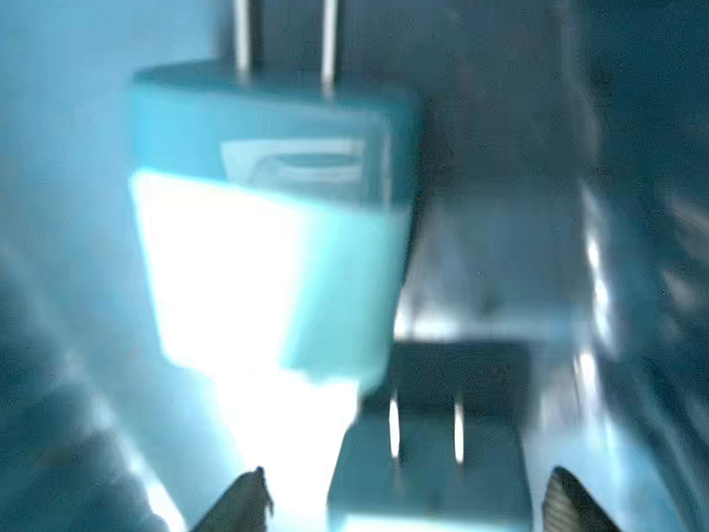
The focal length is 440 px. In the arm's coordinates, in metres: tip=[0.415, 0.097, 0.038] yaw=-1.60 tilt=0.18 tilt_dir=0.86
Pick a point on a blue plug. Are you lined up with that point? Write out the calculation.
Blue plug: pixel (427, 517)
Spot straight below the gripper: (399, 488)
Gap right in the image ≈ 0.007 m
Gap up in the image ≈ 0.002 m
Image right, in the arm's axes = (cos(yaw), sin(yaw)) = (cos(-1.60), sin(-1.60)) = (-0.029, -1.000)
Image up, in the arm's axes = (-sin(yaw), cos(yaw)) = (1.000, -0.029)
Move = gap right · image right + gap up · image up = 0.007 · (-0.029, -1.000) + 0.002 · (1.000, -0.029) = (0.002, -0.007) m
Target = tip + move = (0.415, 0.097) + (0.002, -0.007) = (0.417, 0.090) m
Distance to move = √(0.002² + (-0.007)²) = 0.007 m
Lined up (within 0.02 m)? 0.007 < 0.02, so yes
